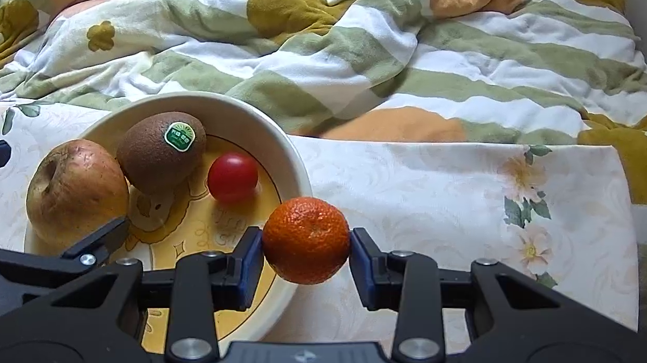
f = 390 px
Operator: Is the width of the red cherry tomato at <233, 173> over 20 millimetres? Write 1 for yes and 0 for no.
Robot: 1
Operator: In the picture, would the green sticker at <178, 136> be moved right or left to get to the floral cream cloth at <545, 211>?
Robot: right
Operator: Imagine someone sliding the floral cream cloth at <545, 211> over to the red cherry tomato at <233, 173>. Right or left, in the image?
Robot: left
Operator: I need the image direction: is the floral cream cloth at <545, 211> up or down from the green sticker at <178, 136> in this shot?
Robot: down
